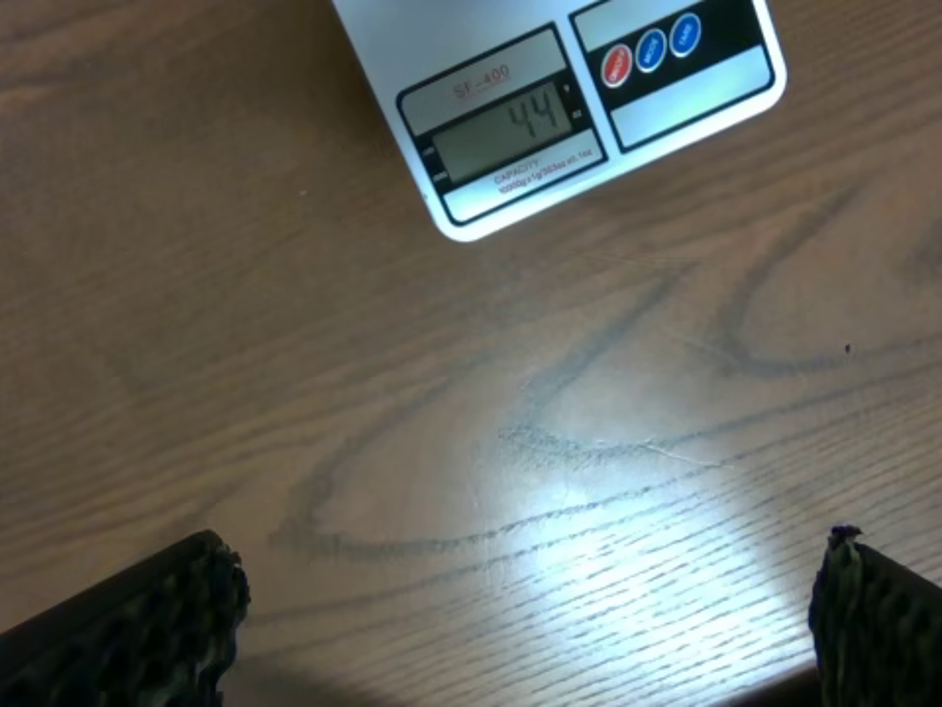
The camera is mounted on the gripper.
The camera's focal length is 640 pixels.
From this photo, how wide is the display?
2.0 centimetres

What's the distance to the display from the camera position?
24.9 centimetres

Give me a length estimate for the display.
5.1 centimetres

